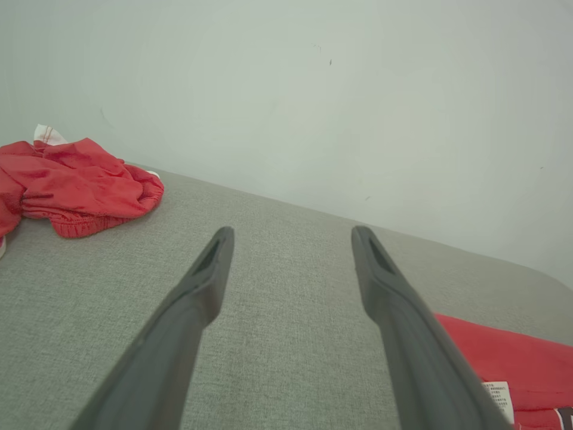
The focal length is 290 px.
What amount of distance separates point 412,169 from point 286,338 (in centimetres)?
54.9

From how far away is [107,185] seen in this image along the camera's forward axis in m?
0.31

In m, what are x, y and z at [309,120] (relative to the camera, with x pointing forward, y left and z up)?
(0.600, -0.049, 0.195)

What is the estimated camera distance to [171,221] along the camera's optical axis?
332 millimetres

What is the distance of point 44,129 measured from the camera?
14.73 inches

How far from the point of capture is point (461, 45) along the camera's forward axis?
1.830 feet

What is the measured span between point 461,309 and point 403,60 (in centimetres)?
47.4

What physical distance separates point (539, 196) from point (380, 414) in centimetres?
77.4

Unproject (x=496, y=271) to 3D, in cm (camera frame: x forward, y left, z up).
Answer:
(48.8, -37.1, -9.9)

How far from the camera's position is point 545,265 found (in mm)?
783

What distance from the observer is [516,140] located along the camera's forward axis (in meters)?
0.64

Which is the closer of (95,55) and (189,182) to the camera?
(189,182)

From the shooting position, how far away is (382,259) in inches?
3.47

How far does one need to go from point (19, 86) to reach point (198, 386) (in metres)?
0.69

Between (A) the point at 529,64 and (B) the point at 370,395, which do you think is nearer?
(B) the point at 370,395

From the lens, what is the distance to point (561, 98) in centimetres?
60.4

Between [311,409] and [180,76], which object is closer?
[311,409]
